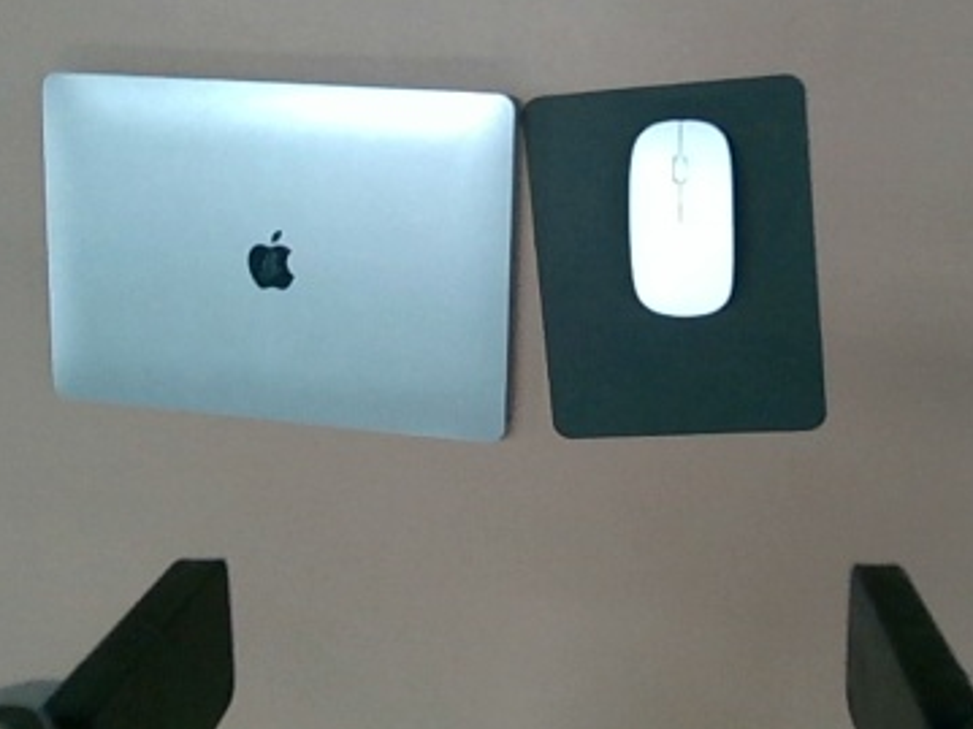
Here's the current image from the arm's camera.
The segment joining the silver laptop at pixel (280,250) and the white mouse at pixel (684,169) has a length of 25.3 cm.
At its longest, the white mouse at pixel (684,169) measures roughly 11.1 cm.
To fit around the silver laptop at pixel (280,250), the fingers should spread 20.8 cm.
In reality, the white mouse at pixel (684,169) is 5.8 cm wide.
